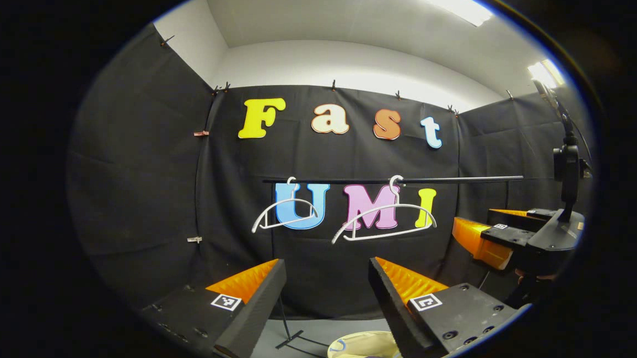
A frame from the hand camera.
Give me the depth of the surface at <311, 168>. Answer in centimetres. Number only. 101.2
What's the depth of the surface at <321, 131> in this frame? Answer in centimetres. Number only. 103.3
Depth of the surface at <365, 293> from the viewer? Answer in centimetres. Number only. 90.1
